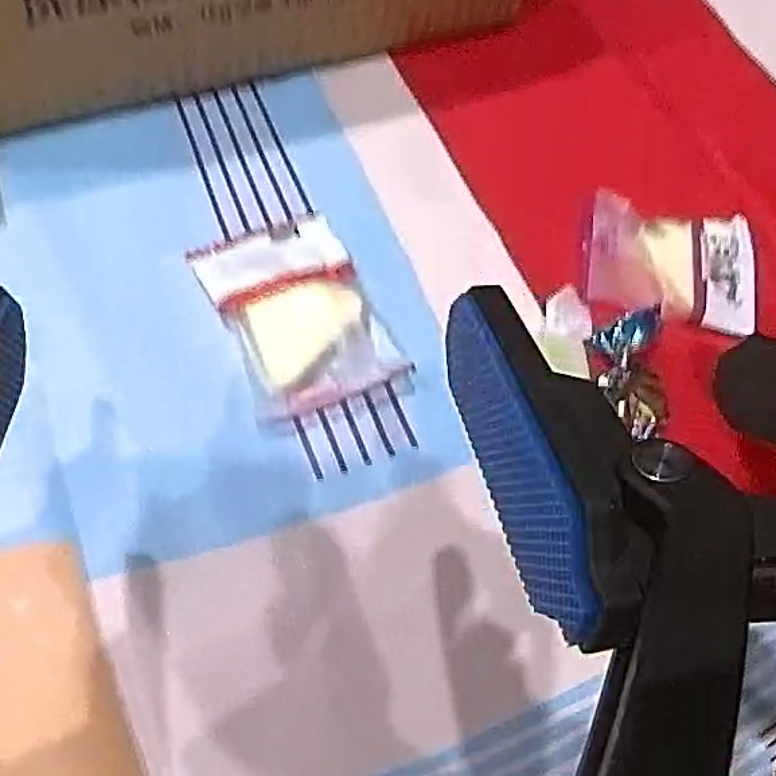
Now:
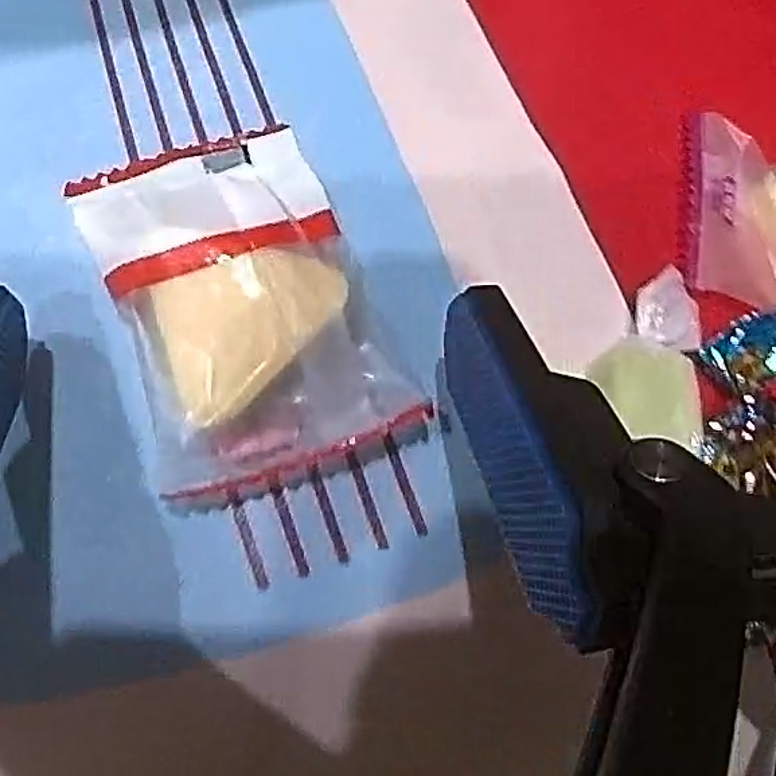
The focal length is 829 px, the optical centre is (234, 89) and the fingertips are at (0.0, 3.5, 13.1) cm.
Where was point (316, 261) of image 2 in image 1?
[342, 290]
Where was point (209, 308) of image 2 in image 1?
[280, 318]
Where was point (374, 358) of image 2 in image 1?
[380, 342]
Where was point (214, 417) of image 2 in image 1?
[286, 379]
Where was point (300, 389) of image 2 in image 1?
[335, 361]
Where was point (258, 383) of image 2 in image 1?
[311, 359]
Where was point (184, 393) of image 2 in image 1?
[269, 366]
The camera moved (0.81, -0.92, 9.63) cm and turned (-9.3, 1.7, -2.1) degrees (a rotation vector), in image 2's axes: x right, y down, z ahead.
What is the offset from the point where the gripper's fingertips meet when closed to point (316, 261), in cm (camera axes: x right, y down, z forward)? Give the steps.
Match in image 1: (342, 290)
Lens distortion: small
Without the rotation = (342, 290) rotated by (9.3, -1.7, 2.1) degrees = (310, 155)
Shift in y = 155 − 261 = -106 px
Pixels from centre = 155 − 89 = 66 px
Depth = (focal length × move down − pixels from centre × move ahead) / shift = (829 × (-0.92) − 66 × 9.63) / (-106) = (-762.68 − 635.58) / (-106) = -1398.26 / (-106) = 13.2 cm
Right of the camera = (x − centre x) × depth / focal length = (316 − 234) × 13.2 / 829 = 1.3 cm
Down from the camera = (y − centre y) × depth / focal length = (261 − 89) × 13.2 / 829 = 2.7 cm
From the fingertips = (right, down, depth) − fingertips = (1.3, 2.7, 13.2) − (0.0, 3.5, 13.1) = (1.3, -0.8, 0.1) cm
Between the fingers? yes
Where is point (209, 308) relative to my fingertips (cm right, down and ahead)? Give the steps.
Match in image 1: (280, 318)
Lens distortion: small
Without the rotation = (280, 318) rotated by (9.3, -1.7, 2.1) degrees = (249, 179)
Shift in y = 179 − 308 = -129 px
Pixels from centre = 179 − 89 = 90 px
Depth = (focal length × move down − pixels from centre × move ahead) / shift = (829 × (-0.92) − 90 × 9.63) / (-129) = (-762.68 − 866.7) / (-129) = -1629.38 / (-129) = 12.6 cm
Right of the camera = (x − centre x) × depth / focal length = (209 − 234) × 12.6 / 829 = -0.4 cm
Down from the camera = (y − centre y) × depth / focal length = (308 − 89) × 12.6 / 829 = 3.3 cm
From the fingertips = (right, down, depth) − fingertips = (-0.4, 3.3, 12.6) − (0.0, 3.5, 13.1) = (-0.4, -0.2, -0.5) cm
Between the fingers? yes
